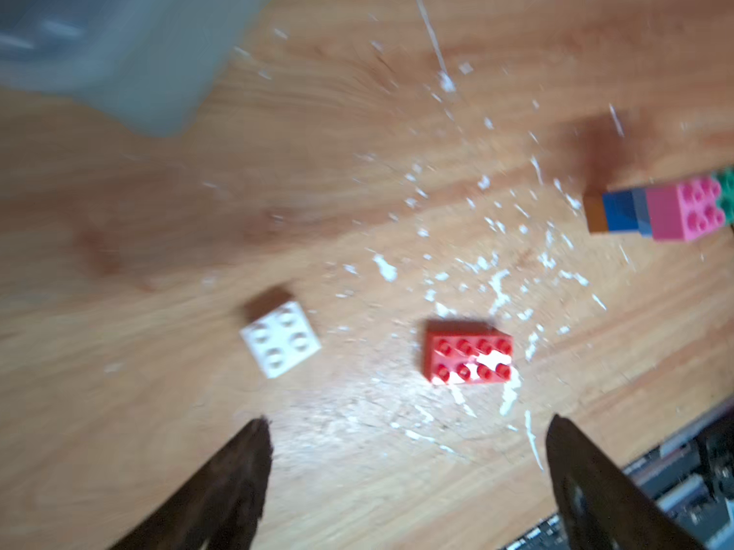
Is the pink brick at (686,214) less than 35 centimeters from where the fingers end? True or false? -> True.
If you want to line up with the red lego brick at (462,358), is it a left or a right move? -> Right.
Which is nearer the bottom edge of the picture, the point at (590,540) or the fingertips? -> The point at (590,540).
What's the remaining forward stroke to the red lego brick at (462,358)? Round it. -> 11 centimeters.
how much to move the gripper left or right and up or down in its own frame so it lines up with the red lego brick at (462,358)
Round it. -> Right 4 centimeters / down 8 centimeters.
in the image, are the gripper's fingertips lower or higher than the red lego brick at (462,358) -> Lower.
